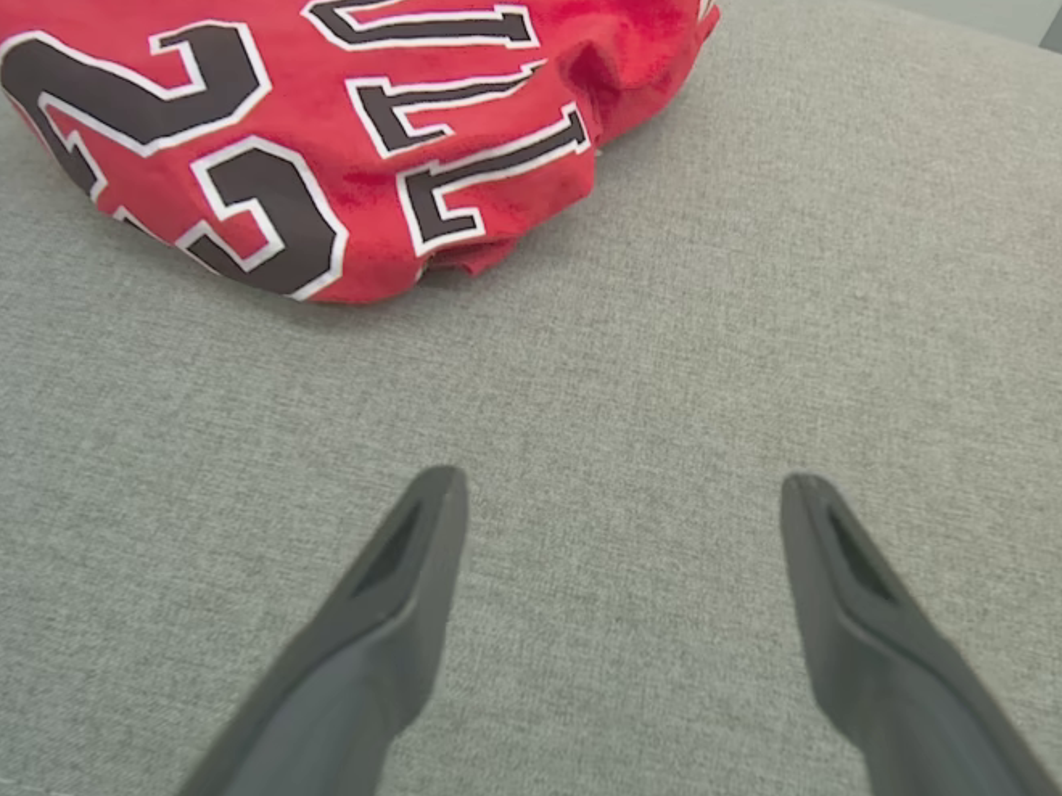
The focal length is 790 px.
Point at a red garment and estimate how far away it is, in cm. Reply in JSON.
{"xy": [332, 113], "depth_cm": 20.1}
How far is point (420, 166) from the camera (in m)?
0.20
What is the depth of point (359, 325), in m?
0.22
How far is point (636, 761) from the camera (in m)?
0.18
